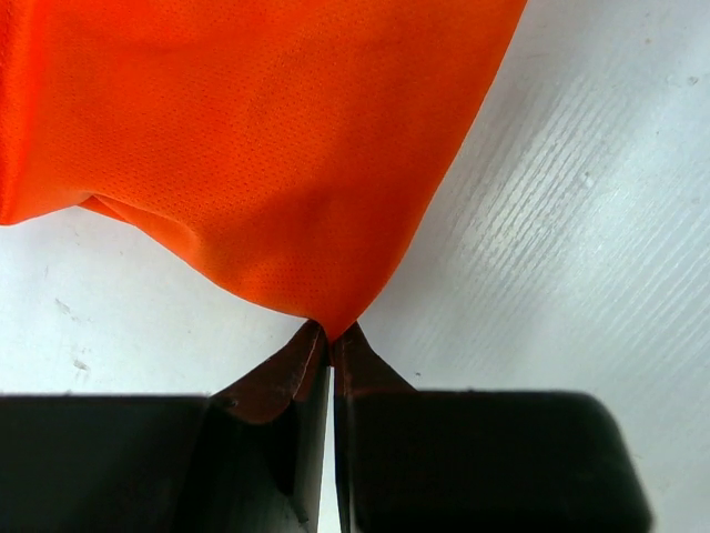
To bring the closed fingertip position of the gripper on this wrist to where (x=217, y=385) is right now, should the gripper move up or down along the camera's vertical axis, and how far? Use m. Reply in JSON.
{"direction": "down", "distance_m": 0.033}

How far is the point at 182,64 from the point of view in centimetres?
13.2

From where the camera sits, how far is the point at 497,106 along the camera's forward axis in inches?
5.33

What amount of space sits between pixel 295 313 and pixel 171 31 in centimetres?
9.5

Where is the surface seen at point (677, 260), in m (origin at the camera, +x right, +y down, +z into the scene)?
(0.110, -0.004, 0.144)

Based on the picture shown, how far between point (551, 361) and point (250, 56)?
149 millimetres

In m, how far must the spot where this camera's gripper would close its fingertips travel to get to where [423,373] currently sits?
0.048

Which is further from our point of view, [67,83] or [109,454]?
[67,83]

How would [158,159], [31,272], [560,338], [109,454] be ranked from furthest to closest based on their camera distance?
1. [31,272]
2. [560,338]
3. [158,159]
4. [109,454]

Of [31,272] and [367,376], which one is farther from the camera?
[31,272]

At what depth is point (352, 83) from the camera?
0.416 ft

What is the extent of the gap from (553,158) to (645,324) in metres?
0.070

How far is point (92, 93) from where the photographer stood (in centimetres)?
13.6

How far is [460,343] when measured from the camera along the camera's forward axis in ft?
0.545

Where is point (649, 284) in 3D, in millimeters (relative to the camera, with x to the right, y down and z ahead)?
(103, 4, 148)

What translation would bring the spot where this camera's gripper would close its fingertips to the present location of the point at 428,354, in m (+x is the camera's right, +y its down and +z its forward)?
(0.036, 0.015, 0.020)

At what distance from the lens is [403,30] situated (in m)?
0.121

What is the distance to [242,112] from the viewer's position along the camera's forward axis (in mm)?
131

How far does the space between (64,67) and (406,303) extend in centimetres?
13.9

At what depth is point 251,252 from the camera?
0.458ft

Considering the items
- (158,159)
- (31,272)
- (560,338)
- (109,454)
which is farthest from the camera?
(31,272)

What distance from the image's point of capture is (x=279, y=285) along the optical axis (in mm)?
140

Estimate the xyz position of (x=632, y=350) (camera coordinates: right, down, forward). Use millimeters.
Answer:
(103, 28, 157)

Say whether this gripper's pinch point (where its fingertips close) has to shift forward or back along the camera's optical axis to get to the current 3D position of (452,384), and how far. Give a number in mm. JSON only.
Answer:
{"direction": "forward", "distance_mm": 23}

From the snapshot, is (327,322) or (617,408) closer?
(327,322)

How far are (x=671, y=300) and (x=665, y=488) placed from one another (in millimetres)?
84

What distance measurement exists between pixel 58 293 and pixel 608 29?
0.739 ft
